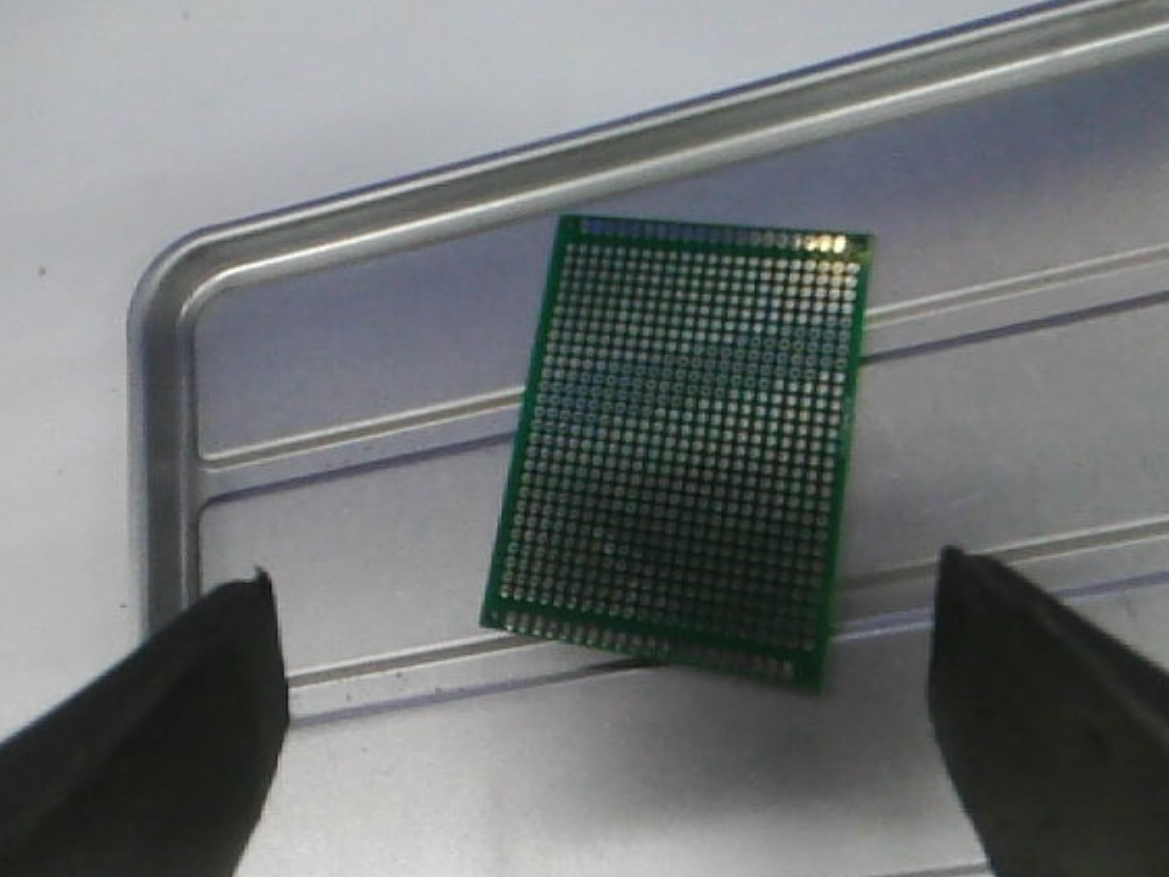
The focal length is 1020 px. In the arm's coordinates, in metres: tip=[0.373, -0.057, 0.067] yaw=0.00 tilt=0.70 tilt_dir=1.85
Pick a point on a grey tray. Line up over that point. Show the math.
Grey tray: pixel (1045, 162)
Spot straight below the gripper: (694, 661)
Gap right in the picture ≈ 0.068 m
Gap up in the picture ≈ 0.085 m
Picture right, in the arm's axes = (cos(yaw), sin(yaw)) = (cos(0.00), sin(0.00)) = (1.000, 0.000)
Picture up, in the arm's axes = (-sin(yaw), cos(yaw)) = (0.000, 1.000)
Move = gap right * picture right + gap up * picture up = 0.068 * (1.000, 0.000) + 0.085 * (0.000, 1.000) = (0.068, 0.085) m
Target = tip + move = (0.373, -0.057) + (0.068, 0.085) = (0.441, 0.028) m
Length of the move = sqrt(0.068^2 + 0.085^2) = 0.109 m
Lined up already (within 0.02 m)? 0.109 >= 0.02, so no
